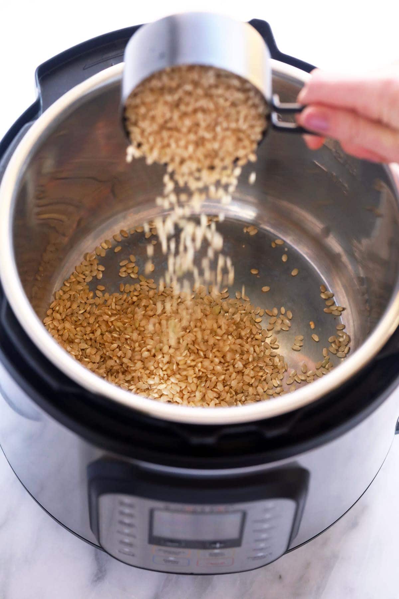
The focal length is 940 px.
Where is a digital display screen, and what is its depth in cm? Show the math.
Location: (197, 527)
Endpoints: (151, 527), (241, 528)
Size in pixels = sqrt((241 - 151)^2 + (528 - 527)^2) = 90 px
Actual size ≈ 5.3 cm
Depth = focal length * actual size / size in pixels = 940 * 5.3 / 90 = 55.4 cm
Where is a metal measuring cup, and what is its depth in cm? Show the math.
Location: (205, 52)
Endpoints: (132, 36), (303, 106)
Size in pixels = sqrt((303 - 132)^2 + (106 - 36)^2) = 185 px
Actual size ≈ 11.4 cm
Depth = focal length * actual size / size in pixels = 940 * 11.4 / 185 = 57.9 cm
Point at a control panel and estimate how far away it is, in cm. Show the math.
Location: (195, 515)
Endpoints: (89, 511), (299, 518)
Size in pixels = sqrt((299 - 89)^2 + (518 - 511)^2) = 210 px
Actual size ≈ 12.2 cm
Depth = focal length * actual size / size in pixels = 940 * 12.2 / 210 = 54.6 cm
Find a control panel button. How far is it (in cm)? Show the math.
Location: (215, 562)
Endpoints: (197, 563), (233, 561)
Size in pixels = sqrt((233 - 197)^2 + (563 - 561)^2) = 36 px
Actual size ≈ 2.3 cm
Depth = focal length * actual size / size in pixels = 940 * 2.3 / 36 = 60.1 cm
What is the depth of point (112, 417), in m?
0.55
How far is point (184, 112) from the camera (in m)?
0.62
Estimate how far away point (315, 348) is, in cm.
76.7
